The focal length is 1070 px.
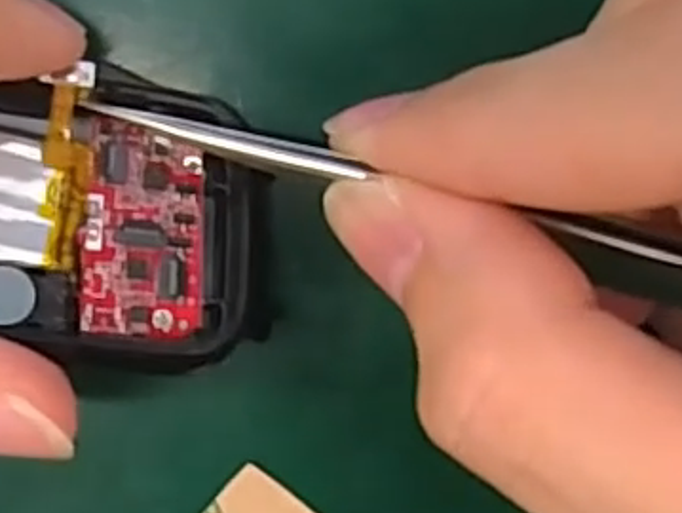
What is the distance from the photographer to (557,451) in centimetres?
10.2

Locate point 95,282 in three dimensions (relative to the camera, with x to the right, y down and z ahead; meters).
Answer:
(-0.029, 0.003, 0.124)

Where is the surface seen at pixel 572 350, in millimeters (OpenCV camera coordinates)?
(22, 9, 103)

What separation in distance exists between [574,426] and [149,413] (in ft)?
0.21

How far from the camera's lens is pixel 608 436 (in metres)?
0.10

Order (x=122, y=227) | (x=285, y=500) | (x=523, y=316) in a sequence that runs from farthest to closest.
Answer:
(x=285, y=500)
(x=122, y=227)
(x=523, y=316)

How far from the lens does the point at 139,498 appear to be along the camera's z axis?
14.6cm

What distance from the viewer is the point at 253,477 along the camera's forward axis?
0.15 m

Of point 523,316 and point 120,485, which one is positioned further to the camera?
point 120,485

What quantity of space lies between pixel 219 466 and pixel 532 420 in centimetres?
5.8

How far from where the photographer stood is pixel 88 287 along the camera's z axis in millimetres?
124

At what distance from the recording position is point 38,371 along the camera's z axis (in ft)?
0.37

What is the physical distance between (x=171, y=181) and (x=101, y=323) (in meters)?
0.02

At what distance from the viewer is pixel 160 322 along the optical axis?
0.12 m

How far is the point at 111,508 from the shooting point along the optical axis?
0.479 feet

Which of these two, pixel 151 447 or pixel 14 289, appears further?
pixel 151 447

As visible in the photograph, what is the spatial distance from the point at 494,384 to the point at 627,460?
0.01 meters

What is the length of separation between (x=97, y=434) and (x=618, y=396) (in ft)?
0.24

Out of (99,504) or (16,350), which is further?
(99,504)

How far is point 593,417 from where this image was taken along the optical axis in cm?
10.2

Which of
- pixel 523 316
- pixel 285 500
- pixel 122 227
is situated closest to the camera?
pixel 523 316

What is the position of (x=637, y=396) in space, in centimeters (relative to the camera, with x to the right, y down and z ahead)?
(2.7, 1.3, 10.2)
